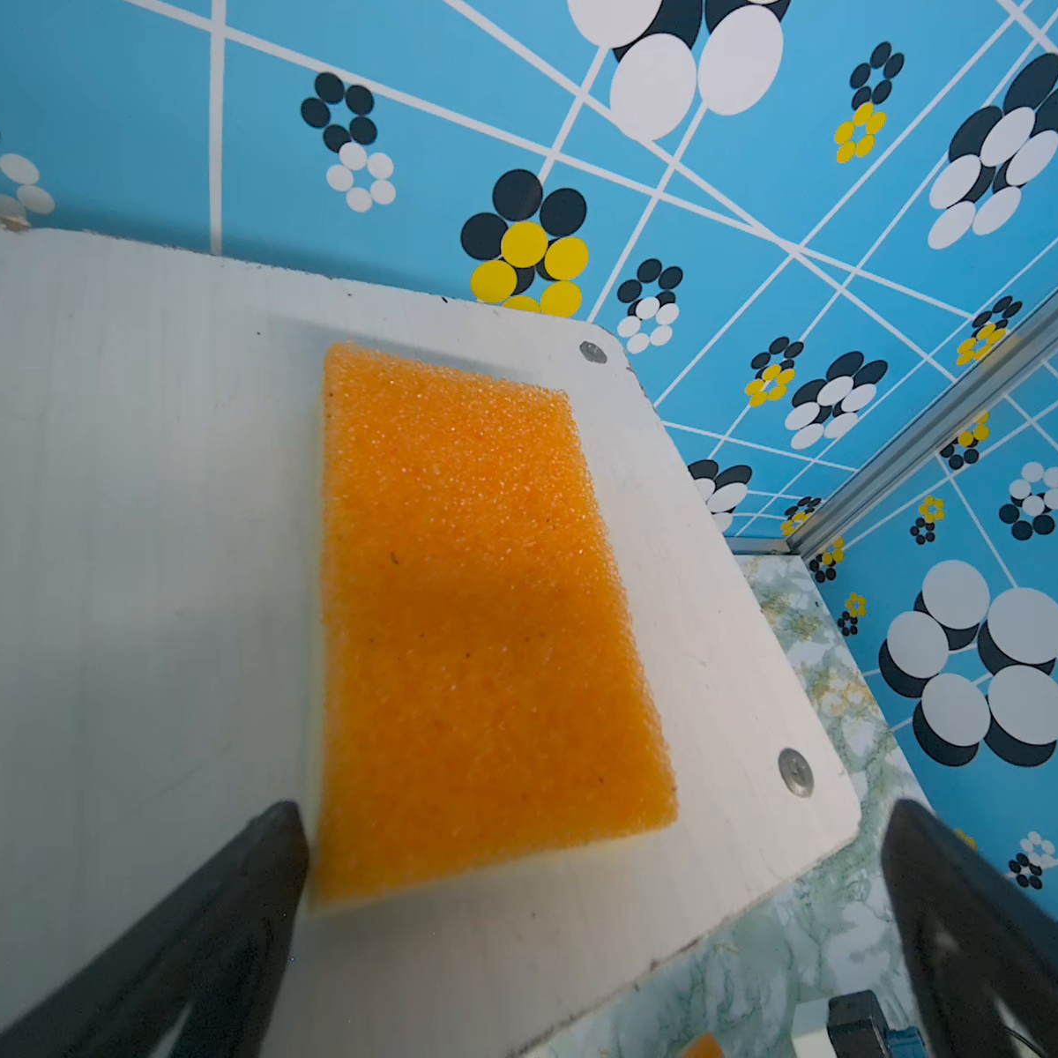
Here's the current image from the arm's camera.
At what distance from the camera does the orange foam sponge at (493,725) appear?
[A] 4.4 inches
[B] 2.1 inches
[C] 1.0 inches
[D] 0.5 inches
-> [A] 4.4 inches
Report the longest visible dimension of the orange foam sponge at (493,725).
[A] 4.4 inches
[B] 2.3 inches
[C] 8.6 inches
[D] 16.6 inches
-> [A] 4.4 inches
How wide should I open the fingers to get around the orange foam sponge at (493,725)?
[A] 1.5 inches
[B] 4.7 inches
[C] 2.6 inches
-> [C] 2.6 inches
